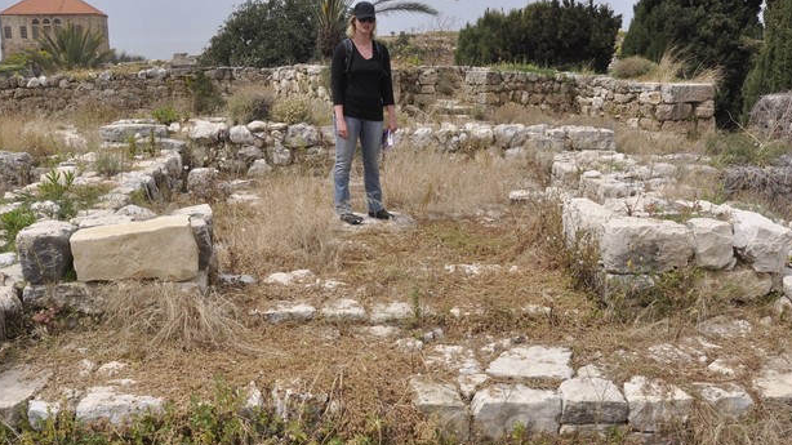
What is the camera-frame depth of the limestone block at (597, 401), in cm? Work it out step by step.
Edge pixels: (561, 403), (628, 403)
Real size across the line of sight ≈ 32.8 cm
Size in pixels = 628 − 561 = 67 px
Focal length ≈ 710 px
Distance from the camera = focal length × real size / size in pixels = 710 × 32.8 / 67 = 347.6 cm
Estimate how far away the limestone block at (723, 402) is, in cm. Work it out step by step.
Edge pixels: (693, 386), (754, 403)
Real size across the line of sight ≈ 31.8 cm
Size in pixels = √((754 − 693)² + (403 − 386)²) = 63 px
Distance from the camera = focal length × real size / size in pixels = 710 × 31.8 / 63 = 358.4 cm
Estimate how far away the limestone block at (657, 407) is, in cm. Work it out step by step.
Edge pixels: (625, 398), (692, 398)
Real size across the line of sight ≈ 33.4 cm
Size in pixels = 692 − 625 = 67 px
Distance from the camera = focal length × real size / size in pixels = 710 × 33.4 / 67 = 353.9 cm
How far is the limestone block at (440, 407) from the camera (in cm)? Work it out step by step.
Edge pixels: (410, 381), (470, 423)
Real size across the line of sight ≈ 35.6 cm
Size in pixels = √((470 − 410)² + (423 − 381)²) = 73 px
Distance from the camera = focal length × real size / size in pixels = 710 × 35.6 / 73 = 346.2 cm
